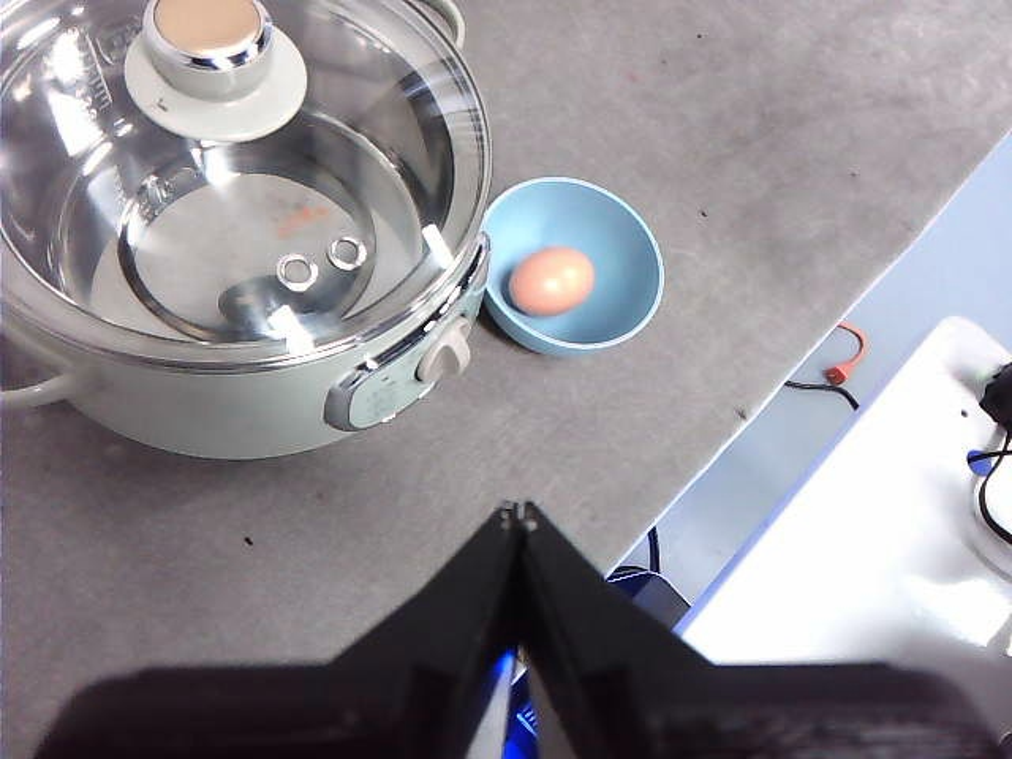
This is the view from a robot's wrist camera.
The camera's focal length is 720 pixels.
Would the claim 'the egg at (554, 280) sits to the left of the lid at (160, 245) from the camera's view' be accurate? no
Suppose a robot labels objects in order along a horizontal pass, and the egg at (554, 280) gets an earlier label than the lid. Did it start at the right or left? right
Rotate this image 180 degrees: would the knob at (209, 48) then appear higher than the lid? no
If the robot kept only the left half of the image, would the knob still be visible? yes
